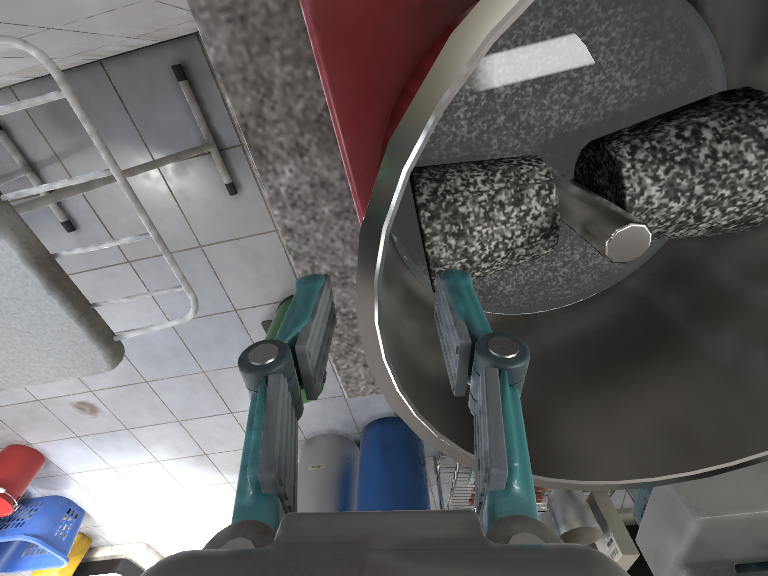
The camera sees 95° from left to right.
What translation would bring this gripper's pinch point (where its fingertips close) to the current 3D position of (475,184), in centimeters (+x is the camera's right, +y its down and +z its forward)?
(5.4, -7.2, 7.3)

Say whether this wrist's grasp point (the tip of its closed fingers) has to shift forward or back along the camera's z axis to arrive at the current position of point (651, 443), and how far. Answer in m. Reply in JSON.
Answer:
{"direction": "forward", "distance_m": 0.079}

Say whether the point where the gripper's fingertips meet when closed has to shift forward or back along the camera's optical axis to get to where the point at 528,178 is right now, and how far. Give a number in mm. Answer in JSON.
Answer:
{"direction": "forward", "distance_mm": 72}

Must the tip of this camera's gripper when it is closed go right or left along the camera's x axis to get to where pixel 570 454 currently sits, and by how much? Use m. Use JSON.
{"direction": "right", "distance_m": 0.114}

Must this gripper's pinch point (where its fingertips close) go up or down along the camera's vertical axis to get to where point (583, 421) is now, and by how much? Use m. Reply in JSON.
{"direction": "down", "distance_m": 0.078}

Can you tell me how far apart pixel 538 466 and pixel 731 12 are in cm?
27.9

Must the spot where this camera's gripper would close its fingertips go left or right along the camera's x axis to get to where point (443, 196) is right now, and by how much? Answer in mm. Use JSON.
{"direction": "right", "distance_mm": 35}

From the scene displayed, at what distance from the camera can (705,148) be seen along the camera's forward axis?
7.55 inches

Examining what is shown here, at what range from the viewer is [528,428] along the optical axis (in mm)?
227

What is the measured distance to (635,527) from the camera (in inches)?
91.30

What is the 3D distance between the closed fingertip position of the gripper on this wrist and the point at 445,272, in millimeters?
29

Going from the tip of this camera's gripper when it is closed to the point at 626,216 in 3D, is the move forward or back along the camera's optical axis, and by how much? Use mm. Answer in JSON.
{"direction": "forward", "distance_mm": 43}

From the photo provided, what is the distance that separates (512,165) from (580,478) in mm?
188

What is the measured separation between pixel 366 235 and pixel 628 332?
26.1 cm

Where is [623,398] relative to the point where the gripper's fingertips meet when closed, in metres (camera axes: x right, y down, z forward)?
(0.165, 0.065, 0.107)

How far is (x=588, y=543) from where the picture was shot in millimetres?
1038

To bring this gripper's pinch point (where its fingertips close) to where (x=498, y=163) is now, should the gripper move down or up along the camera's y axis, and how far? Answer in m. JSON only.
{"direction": "up", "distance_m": 0.088}

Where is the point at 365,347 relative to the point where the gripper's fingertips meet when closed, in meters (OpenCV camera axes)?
(-0.008, 0.014, 0.011)

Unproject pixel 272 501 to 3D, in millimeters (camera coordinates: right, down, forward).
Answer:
(-23, 45, 74)

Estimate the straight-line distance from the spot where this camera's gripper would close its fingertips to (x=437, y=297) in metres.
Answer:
0.022
